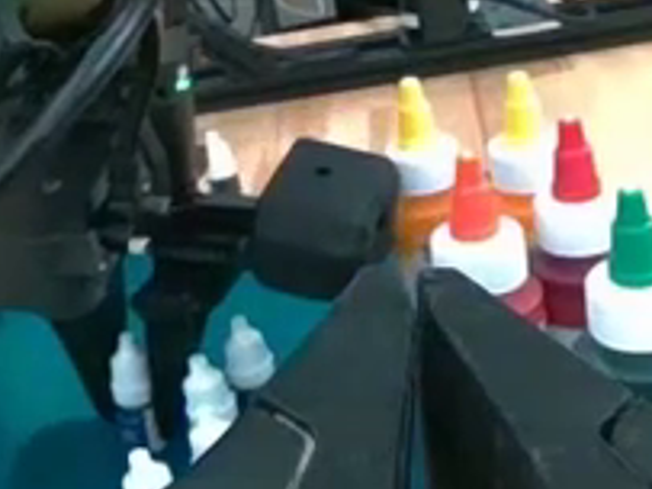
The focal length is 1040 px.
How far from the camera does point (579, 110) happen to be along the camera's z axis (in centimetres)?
64.4

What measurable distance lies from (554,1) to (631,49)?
0.242 feet

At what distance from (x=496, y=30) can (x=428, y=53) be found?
5.3 cm

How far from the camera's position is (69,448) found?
41.9cm

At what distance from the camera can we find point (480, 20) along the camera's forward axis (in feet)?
2.480

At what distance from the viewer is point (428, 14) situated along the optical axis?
74.4 centimetres

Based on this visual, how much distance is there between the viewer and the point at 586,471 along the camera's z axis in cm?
6.7

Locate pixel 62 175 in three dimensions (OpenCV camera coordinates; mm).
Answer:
(-74, -20, 292)

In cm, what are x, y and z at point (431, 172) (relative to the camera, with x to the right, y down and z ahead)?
(3.9, -2.7, 38.3)

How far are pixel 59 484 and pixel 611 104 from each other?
0.410 m

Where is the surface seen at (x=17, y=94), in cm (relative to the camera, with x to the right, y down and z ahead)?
(-8.2, -4.0, 27.7)

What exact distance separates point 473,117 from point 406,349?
588 millimetres

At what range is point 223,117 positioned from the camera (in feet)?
2.499

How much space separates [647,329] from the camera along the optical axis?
0.262 metres

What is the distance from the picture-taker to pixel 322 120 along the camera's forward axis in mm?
721

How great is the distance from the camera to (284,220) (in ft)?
1.096
